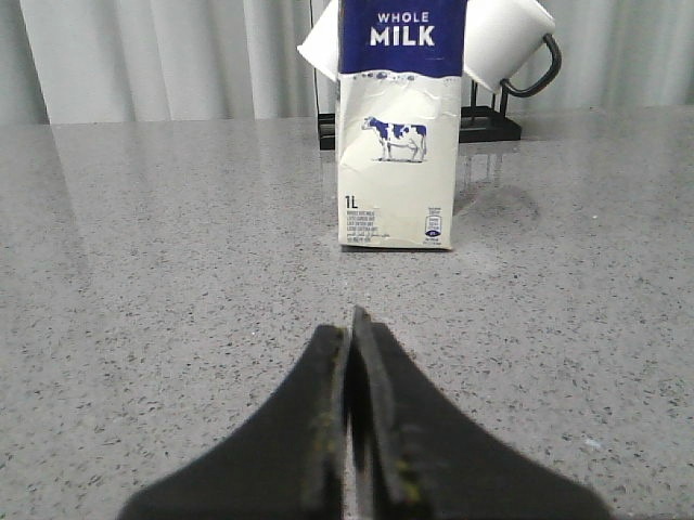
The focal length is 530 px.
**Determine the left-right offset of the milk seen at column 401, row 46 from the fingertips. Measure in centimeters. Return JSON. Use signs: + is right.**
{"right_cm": 3.3}

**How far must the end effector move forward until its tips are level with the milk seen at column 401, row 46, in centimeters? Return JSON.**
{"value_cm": 21.8}

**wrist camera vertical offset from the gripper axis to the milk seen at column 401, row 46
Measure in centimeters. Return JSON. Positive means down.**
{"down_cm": -6.7}

